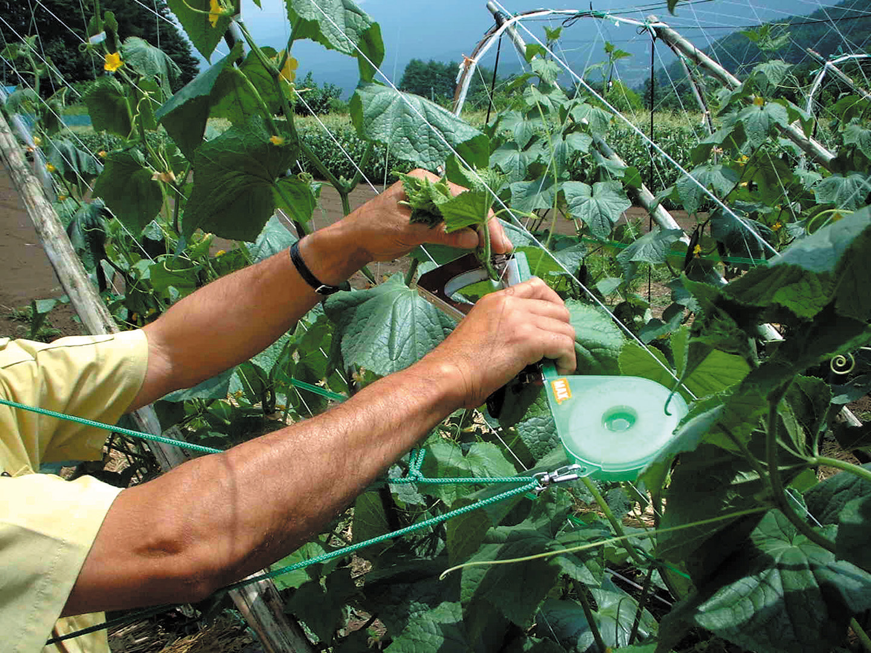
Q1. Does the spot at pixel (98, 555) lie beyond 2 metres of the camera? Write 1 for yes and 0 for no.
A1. 0

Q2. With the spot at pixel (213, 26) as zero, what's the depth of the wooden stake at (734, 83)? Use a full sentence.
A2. Depth-wise, the wooden stake at (734, 83) exceeds the spot at pixel (213, 26) by 1.3 metres.

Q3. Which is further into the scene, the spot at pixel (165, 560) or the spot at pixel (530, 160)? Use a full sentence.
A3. Of the spot at pixel (165, 560) and the spot at pixel (530, 160), the camera is farther from the spot at pixel (530, 160).

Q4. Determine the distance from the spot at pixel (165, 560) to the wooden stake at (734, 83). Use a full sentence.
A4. The segment joining the spot at pixel (165, 560) and the wooden stake at (734, 83) has a length of 2.3 metres.

